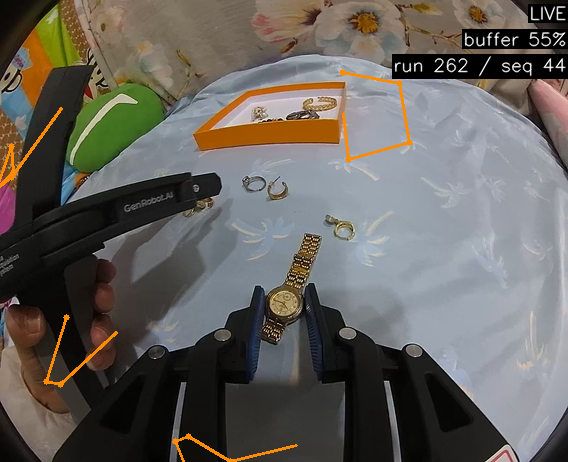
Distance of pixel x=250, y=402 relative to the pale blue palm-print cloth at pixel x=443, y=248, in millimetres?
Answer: 157
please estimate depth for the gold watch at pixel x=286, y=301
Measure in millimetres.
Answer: 120
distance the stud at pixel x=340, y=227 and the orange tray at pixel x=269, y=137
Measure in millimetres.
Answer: 164
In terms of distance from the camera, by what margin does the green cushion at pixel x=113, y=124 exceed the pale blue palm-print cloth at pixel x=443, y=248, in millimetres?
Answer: 285
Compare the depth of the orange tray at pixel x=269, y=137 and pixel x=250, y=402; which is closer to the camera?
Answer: pixel x=250, y=402
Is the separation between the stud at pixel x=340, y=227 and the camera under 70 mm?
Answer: no
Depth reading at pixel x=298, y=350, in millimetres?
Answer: 108
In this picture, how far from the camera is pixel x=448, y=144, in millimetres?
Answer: 203
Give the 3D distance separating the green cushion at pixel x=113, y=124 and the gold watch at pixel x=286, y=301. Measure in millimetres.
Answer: 671
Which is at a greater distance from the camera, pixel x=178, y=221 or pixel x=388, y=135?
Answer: pixel x=388, y=135
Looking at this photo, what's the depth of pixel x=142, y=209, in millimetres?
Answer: 84
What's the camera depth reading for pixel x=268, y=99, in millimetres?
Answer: 392
